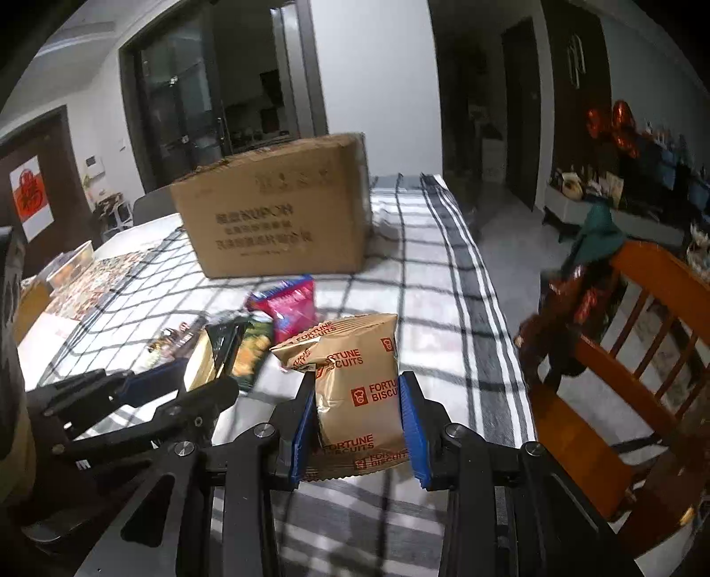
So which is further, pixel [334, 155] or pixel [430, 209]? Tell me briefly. As for pixel [334, 155] and pixel [430, 209], the farther away is pixel [430, 209].
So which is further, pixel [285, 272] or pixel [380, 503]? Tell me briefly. As for pixel [285, 272] and pixel [380, 503], the farther away is pixel [285, 272].
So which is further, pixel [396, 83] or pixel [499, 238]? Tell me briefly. As for pixel [396, 83] and pixel [499, 238], the farther away is pixel [499, 238].
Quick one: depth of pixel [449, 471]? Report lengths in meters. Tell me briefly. Looking through the camera, pixel [449, 471] is about 0.063 m away.
